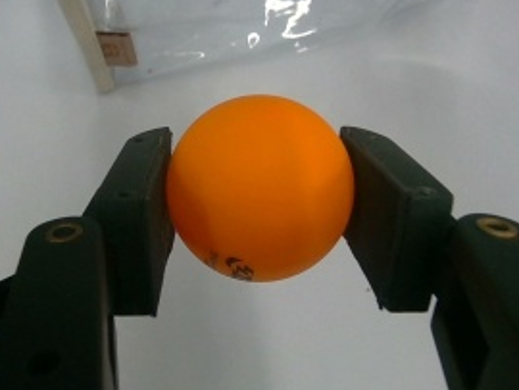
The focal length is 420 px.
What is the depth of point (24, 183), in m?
0.260
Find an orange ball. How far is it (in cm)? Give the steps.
Position in the image: (258, 173)
Opposite edges: (168, 187), (352, 187)
Apparent span = 352 - 168 = 184 px
Physical span ~ 4.1 cm
Distance = focal length * physical span / apparent span = 420 * 4.1 / 184 = 9.4 cm
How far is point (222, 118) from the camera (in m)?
0.096
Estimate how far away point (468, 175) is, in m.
0.244
